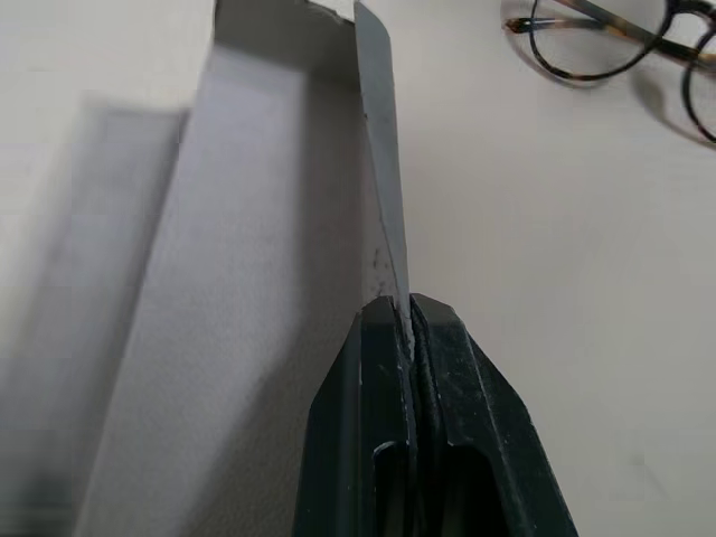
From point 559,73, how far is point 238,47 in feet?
0.425

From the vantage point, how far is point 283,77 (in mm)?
144

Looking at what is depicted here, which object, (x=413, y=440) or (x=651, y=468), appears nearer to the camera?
(x=413, y=440)

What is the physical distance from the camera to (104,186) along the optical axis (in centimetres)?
15.2

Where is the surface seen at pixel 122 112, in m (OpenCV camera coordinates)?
(-0.089, -0.060, 0.166)

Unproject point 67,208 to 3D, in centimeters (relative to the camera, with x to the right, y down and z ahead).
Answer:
(-9.8, -2.1, 14.8)

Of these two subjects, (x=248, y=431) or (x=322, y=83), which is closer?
(x=248, y=431)

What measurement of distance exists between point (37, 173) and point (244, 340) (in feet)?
0.397

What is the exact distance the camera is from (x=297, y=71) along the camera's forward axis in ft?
0.472

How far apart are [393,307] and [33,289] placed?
0.117m

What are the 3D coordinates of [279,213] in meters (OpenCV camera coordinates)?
(-0.021, -0.016, 0.119)

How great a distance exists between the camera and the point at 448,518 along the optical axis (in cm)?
6.0

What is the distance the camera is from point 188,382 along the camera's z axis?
0.090 metres

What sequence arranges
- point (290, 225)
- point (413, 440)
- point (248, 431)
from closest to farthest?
1. point (413, 440)
2. point (248, 431)
3. point (290, 225)

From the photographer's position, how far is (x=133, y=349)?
93 mm

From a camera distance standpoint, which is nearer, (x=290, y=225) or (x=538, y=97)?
(x=290, y=225)

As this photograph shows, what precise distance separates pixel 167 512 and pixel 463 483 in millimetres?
54

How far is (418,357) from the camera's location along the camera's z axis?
0.231 ft

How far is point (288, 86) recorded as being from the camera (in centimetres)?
14.2

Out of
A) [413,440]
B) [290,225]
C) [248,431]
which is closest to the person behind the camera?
[413,440]

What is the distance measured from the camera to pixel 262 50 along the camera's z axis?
0.470 ft

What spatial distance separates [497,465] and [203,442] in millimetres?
56

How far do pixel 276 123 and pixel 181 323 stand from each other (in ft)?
0.231
